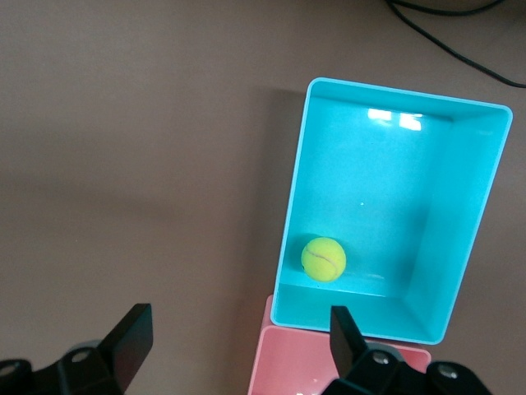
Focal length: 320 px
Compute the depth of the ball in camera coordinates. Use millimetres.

451

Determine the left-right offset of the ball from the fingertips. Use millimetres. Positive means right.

+96

